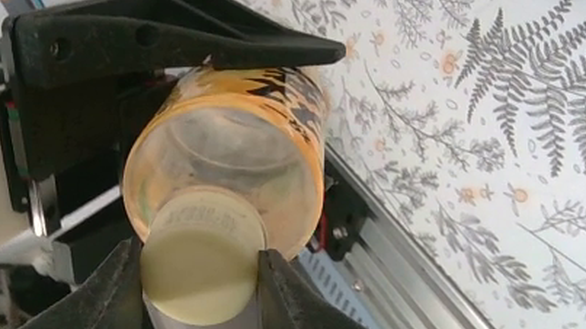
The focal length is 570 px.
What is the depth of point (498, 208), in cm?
38.9
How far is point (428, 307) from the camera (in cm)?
45.4
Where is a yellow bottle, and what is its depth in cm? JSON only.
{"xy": [224, 168], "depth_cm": 17.7}
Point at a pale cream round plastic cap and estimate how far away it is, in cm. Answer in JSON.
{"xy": [204, 242], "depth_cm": 14.2}
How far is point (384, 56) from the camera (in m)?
0.47
